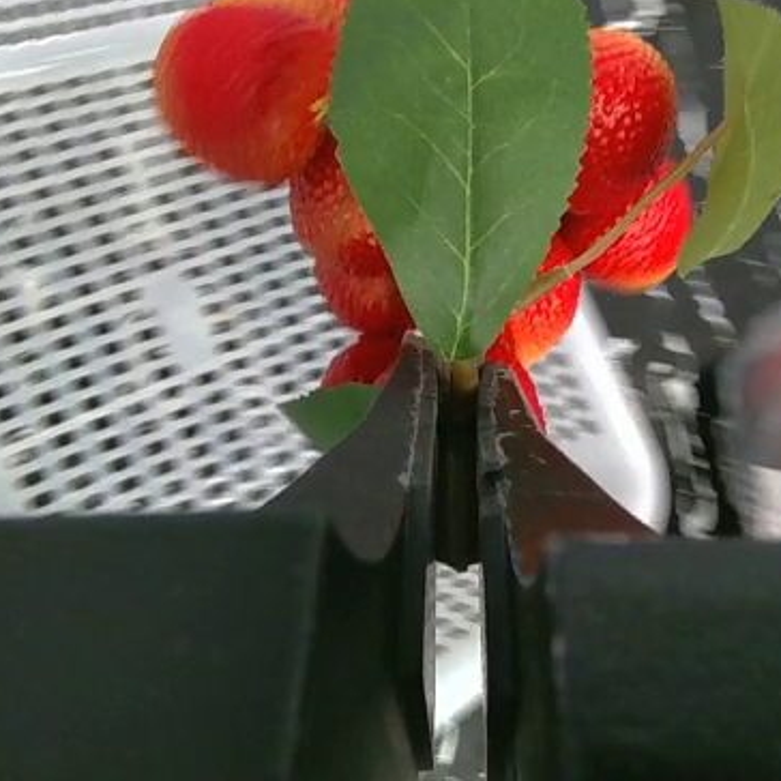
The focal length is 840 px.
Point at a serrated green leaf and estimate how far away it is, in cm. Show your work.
Pixel: (462, 84)
Opposite edges: (333, 88), (583, 140)
Size in the image = sqrt((583 - 333)^2 + (140 - 88)^2) = 255 px
Physical size: about 3.7 cm
Distance from the camera = focal length * physical size / size in the image = 840 * 3.7 / 255 = 12.2 cm
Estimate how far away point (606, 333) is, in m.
0.486
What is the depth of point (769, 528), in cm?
48.3
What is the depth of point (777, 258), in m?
0.565
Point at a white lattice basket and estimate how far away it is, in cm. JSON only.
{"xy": [43, 318], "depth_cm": 35.4}
